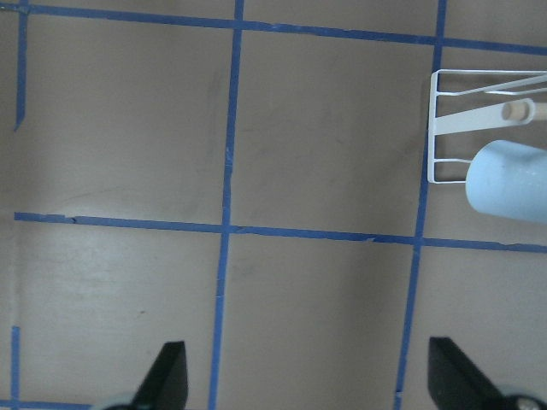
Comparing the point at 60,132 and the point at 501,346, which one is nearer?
the point at 60,132

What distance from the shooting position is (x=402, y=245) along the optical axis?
0.491 metres

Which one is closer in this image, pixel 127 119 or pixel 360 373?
pixel 127 119

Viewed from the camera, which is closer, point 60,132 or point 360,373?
point 60,132

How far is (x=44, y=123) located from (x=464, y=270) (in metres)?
0.535

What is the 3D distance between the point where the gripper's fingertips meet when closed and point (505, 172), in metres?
0.295

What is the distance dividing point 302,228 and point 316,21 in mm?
243

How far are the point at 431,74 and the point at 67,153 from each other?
437 mm

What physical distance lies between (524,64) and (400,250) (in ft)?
0.876

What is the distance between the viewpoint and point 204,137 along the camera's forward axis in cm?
46.8

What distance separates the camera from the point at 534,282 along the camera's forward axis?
502 millimetres

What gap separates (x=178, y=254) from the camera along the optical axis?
0.481 m

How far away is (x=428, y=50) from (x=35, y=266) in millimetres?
534

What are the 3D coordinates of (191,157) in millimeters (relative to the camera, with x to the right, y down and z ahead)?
(-99, -56, 470)

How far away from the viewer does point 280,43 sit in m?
0.461

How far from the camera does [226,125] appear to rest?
0.468m

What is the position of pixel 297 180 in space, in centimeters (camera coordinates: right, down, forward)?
(2.7, -2.9, 47.7)

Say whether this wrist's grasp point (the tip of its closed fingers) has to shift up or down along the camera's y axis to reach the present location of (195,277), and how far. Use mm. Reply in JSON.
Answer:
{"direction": "down", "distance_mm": 30}

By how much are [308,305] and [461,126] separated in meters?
0.268

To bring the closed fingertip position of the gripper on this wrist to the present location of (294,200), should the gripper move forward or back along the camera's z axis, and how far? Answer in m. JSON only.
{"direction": "forward", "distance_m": 0.320}

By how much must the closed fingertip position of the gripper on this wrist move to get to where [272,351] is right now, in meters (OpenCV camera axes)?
(-0.016, 0.126, 0.338)

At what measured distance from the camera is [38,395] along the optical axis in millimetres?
492

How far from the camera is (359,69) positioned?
0.467 m

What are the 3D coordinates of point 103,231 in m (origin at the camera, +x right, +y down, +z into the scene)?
(-0.205, 0.032, 0.475)

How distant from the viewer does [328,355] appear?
502 millimetres
